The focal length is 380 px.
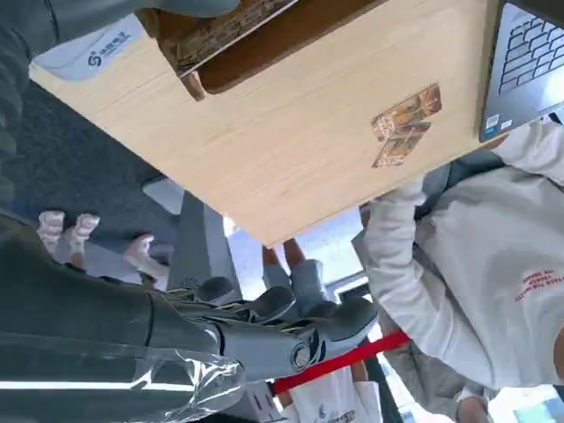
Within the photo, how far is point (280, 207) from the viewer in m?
0.581

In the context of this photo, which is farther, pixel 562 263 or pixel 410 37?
pixel 562 263

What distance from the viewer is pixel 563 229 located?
0.713 m

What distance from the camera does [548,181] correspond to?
0.745 meters

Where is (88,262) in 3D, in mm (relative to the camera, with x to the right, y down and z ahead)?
(-984, 258, 1901)

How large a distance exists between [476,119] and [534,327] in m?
0.409

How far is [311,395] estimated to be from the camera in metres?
1.529

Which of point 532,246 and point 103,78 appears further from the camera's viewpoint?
point 532,246

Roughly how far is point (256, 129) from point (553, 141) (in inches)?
23.06

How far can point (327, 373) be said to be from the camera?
1486 millimetres

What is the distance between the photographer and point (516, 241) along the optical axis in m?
0.731

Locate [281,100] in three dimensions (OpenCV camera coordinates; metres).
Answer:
(-0.001, -0.114, 0.395)

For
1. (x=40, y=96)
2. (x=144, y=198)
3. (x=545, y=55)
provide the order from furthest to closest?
(x=144, y=198), (x=40, y=96), (x=545, y=55)

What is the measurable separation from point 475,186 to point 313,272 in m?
1.046

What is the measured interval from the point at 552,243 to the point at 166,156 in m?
0.704

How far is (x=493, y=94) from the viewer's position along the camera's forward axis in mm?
484

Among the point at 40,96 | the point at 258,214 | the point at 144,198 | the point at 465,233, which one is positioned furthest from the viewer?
the point at 144,198

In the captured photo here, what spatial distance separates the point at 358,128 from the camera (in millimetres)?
473

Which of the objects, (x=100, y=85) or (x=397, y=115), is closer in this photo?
(x=100, y=85)

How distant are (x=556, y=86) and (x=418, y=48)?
25.7 cm

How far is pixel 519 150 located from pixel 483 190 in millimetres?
103

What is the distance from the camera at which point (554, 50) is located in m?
0.444

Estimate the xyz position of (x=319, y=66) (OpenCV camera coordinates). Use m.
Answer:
(0.036, -0.141, 0.372)
